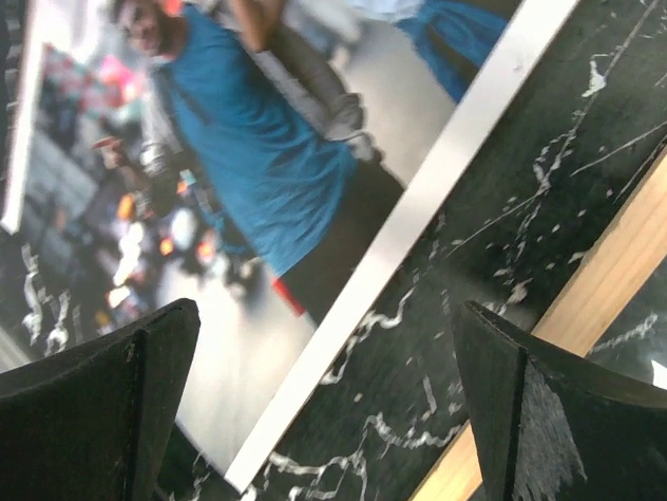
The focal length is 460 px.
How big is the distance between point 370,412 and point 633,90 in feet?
0.598

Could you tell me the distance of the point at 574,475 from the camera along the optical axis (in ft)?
0.232

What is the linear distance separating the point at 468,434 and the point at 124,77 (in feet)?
0.906

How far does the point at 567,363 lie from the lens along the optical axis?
0.089 metres

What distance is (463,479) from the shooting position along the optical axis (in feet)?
0.700

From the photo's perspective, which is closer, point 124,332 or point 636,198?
point 124,332

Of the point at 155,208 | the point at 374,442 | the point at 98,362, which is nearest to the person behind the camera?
the point at 98,362

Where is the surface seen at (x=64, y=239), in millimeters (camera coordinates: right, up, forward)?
(-205, 8, 353)

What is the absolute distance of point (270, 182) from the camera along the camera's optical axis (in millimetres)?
237

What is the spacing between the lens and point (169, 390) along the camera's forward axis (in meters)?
0.125

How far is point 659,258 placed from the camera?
6.16 inches

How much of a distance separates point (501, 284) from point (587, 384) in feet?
0.377

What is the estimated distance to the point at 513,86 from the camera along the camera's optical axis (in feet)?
0.547

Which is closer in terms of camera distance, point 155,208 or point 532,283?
point 532,283

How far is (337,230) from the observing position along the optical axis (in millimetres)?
221

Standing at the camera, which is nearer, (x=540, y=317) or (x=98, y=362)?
(x=98, y=362)

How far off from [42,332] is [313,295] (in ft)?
1.003

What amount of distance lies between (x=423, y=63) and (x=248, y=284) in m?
0.147

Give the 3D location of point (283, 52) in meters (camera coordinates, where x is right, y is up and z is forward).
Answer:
(-0.023, 0.093, 0.217)

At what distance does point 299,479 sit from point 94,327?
20.2 cm

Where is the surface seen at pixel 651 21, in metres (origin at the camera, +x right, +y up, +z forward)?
(0.103, 0.074, 0.144)

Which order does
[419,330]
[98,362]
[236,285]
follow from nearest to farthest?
[98,362], [419,330], [236,285]

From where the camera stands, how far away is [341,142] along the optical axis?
210 mm
